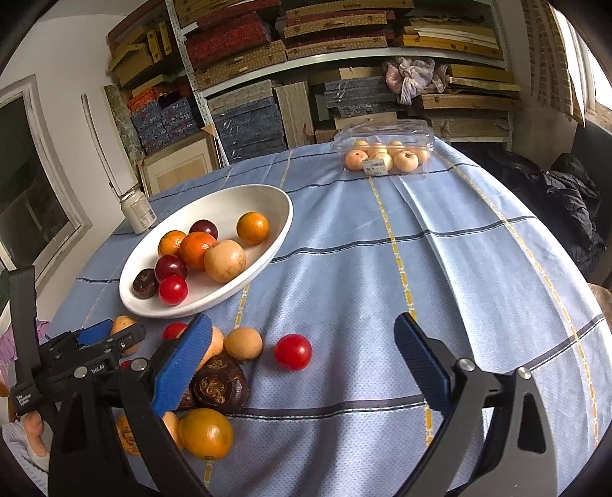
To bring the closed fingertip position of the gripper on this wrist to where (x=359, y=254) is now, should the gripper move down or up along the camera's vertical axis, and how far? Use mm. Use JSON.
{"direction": "up", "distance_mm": 34}

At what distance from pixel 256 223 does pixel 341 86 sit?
1.153 meters

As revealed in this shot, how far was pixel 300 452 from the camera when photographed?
10.9cm

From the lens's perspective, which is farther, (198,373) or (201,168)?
(201,168)

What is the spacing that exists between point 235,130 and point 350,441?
1.450m

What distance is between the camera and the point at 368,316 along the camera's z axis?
17.9 centimetres

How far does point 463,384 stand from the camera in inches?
2.17

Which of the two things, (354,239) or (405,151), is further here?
(405,151)

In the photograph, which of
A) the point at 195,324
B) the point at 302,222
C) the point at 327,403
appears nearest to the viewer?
the point at 195,324

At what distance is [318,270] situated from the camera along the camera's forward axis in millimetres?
233

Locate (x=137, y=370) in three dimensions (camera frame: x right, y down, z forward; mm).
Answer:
(-59, 42, 61)

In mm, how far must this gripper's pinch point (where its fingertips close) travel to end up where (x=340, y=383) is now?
62

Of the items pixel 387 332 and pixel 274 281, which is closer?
pixel 387 332

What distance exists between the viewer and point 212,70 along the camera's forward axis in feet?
3.063

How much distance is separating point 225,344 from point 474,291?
0.708 feet

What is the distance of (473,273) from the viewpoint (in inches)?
6.97

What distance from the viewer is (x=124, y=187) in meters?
1.220

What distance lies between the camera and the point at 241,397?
138 mm

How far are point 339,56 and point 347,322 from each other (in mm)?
1275

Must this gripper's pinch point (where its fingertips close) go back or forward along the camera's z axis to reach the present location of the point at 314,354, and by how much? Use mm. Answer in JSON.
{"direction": "forward", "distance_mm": 38}

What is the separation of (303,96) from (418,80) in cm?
62.8

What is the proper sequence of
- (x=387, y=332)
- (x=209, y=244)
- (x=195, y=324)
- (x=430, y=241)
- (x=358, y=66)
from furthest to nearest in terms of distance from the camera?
1. (x=358, y=66)
2. (x=209, y=244)
3. (x=430, y=241)
4. (x=387, y=332)
5. (x=195, y=324)

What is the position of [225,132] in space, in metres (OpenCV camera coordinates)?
(-0.463, -0.712, 1.224)

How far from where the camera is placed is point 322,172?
0.420m

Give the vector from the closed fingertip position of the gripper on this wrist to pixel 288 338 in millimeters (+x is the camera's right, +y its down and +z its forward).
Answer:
(-11, 25, 31)

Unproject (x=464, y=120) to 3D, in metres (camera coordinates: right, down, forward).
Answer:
(0.886, -0.719, 0.902)

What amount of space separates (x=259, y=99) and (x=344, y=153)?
1.019 metres
